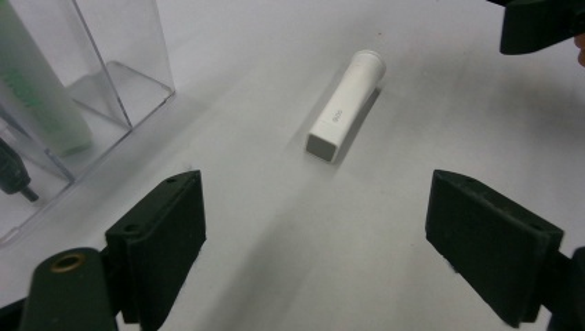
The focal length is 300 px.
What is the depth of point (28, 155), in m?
0.125
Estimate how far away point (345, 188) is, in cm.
17.6
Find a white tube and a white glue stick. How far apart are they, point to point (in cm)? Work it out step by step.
White tube: at (35, 98), depth ≈ 11.7 cm
White glue stick: at (366, 69), depth ≈ 20.3 cm
Offset in the image plane ≈ 15.7 cm
Depth offset = 20.3 - 11.7 = 8.6 cm
Straight-line distance = sqrt(offset in the image plane^2 + depth offset^2) = sqrt(15.7^2 + 8.6^2) = 17.9 cm
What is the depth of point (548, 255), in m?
0.062
